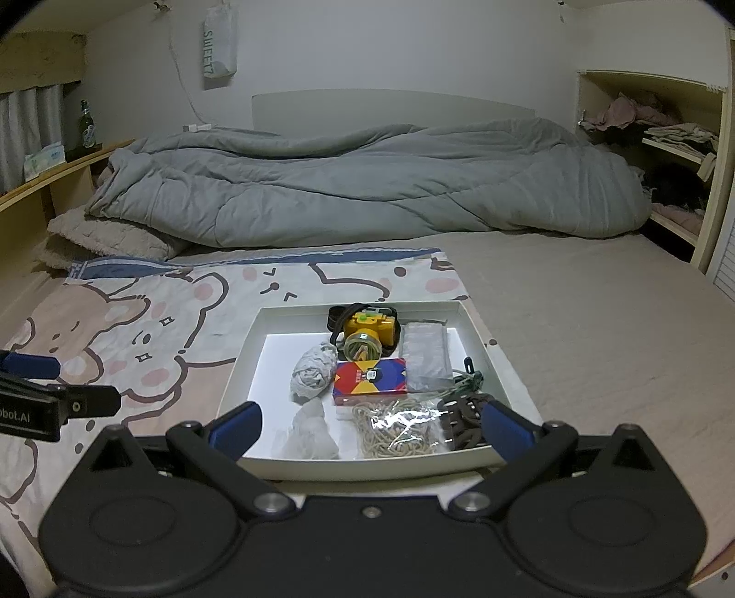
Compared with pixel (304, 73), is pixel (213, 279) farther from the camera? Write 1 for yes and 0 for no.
0
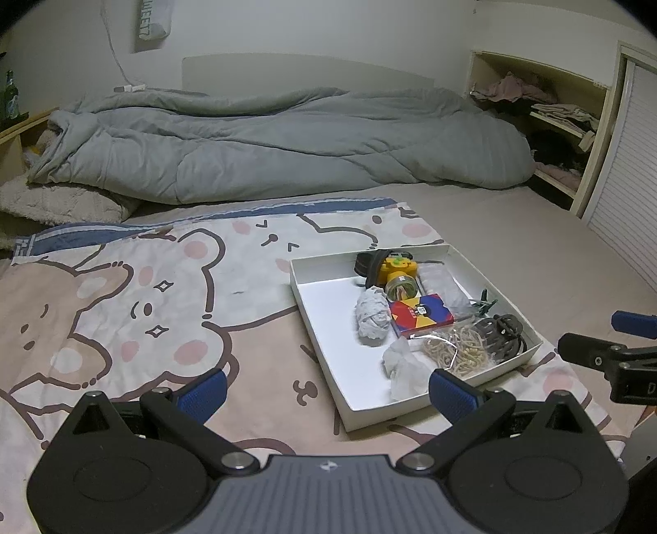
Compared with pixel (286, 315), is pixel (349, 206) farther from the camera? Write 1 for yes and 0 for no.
1
